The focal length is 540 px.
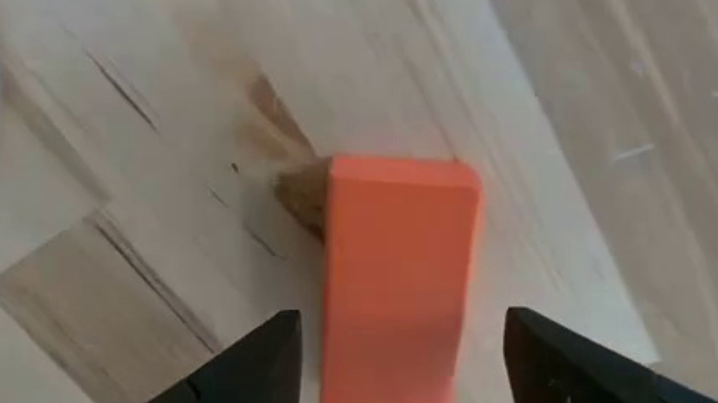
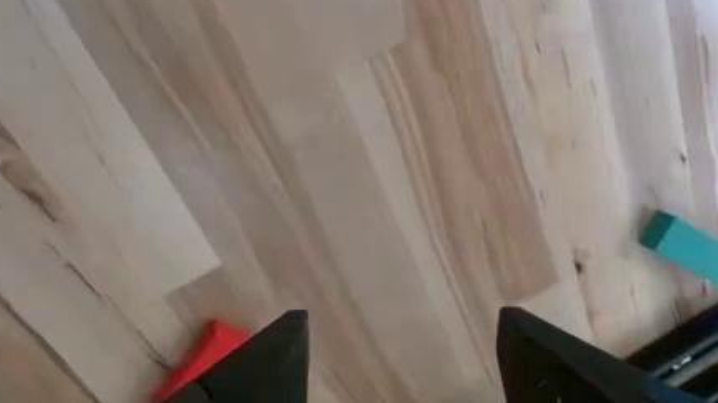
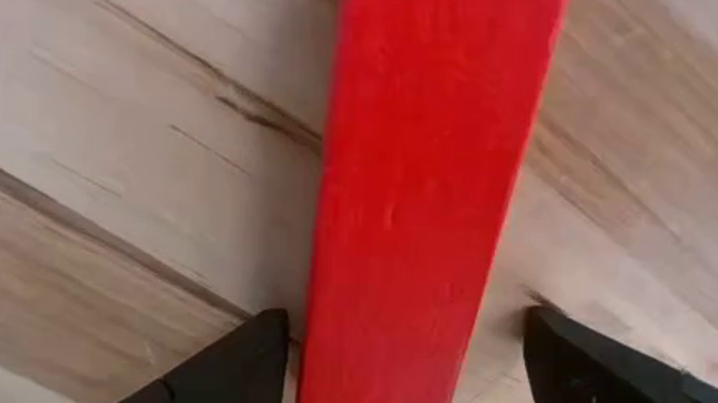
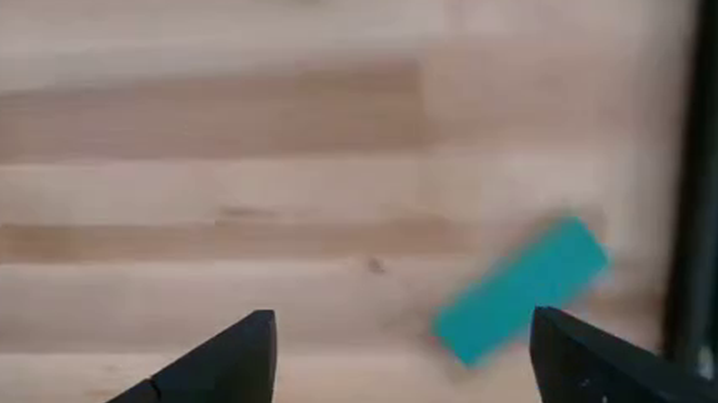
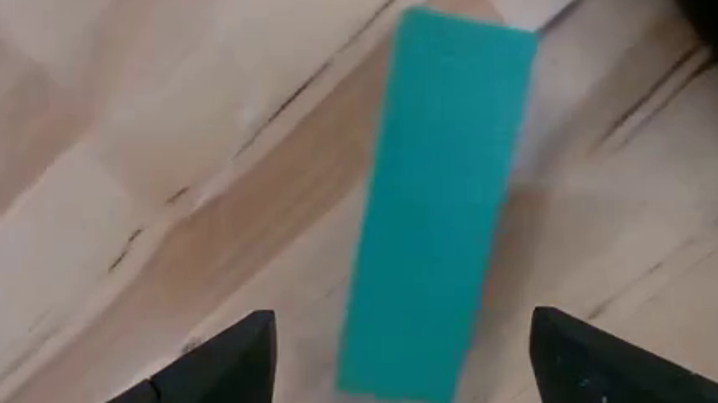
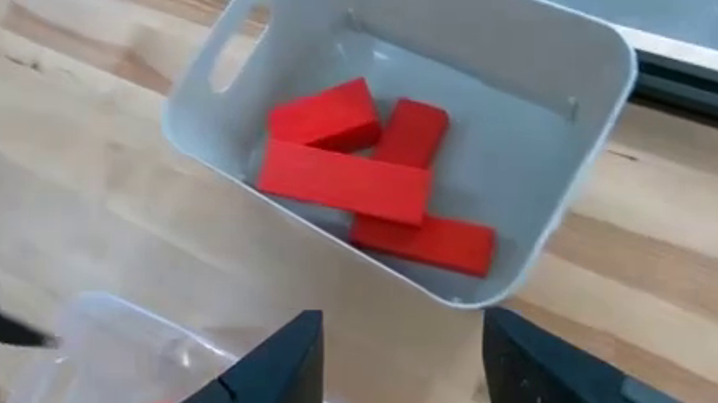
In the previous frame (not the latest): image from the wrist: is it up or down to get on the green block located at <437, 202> up
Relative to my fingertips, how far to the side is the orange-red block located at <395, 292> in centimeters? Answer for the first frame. left 0.3 centimeters
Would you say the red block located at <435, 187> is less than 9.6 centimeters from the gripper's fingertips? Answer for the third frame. yes
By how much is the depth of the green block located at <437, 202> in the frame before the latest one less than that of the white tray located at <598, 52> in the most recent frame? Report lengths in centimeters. 14.8 centimeters
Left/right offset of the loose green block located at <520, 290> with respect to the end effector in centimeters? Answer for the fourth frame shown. right 6.0 centimeters
